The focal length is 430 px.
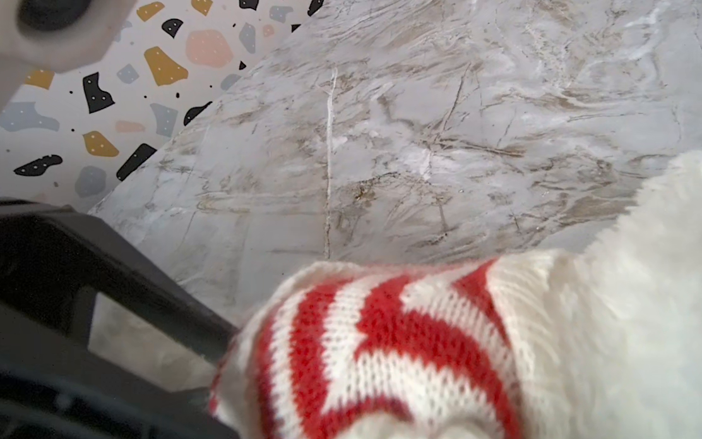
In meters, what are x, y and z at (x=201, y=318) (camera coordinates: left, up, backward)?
(0.040, -0.025, -0.133)

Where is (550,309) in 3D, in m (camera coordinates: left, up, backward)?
(-0.047, -0.020, -0.094)

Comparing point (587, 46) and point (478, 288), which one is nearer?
point (478, 288)

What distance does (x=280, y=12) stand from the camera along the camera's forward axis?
68.3cm

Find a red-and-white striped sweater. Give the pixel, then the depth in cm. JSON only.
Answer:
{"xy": [396, 353], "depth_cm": 8.8}

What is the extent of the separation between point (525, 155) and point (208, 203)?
31.7 cm

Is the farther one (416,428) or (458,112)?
(458,112)

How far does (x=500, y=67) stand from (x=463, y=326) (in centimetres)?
35.1

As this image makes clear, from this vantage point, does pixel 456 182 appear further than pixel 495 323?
Yes

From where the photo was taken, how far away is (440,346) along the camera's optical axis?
0.085 metres

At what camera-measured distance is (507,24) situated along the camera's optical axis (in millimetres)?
412

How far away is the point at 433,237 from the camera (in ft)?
1.012

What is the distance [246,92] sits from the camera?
58.1 centimetres

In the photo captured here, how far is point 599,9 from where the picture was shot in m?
0.363

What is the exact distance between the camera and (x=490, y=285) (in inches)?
3.87

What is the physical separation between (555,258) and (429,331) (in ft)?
0.145

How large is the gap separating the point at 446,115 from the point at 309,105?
0.177 m

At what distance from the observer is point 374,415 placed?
8.5cm
